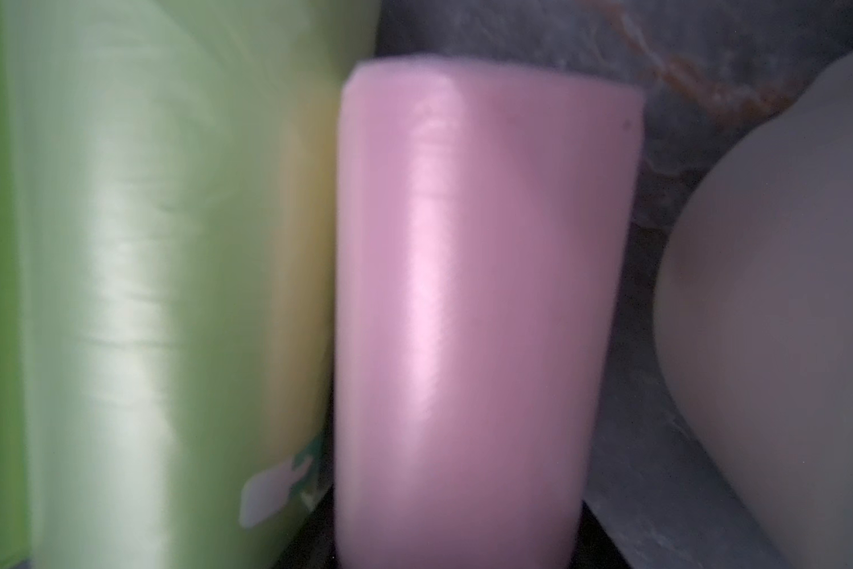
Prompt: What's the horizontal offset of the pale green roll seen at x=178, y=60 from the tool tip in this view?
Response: left 3.8 cm

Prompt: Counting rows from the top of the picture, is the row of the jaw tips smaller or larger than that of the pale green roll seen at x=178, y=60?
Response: larger

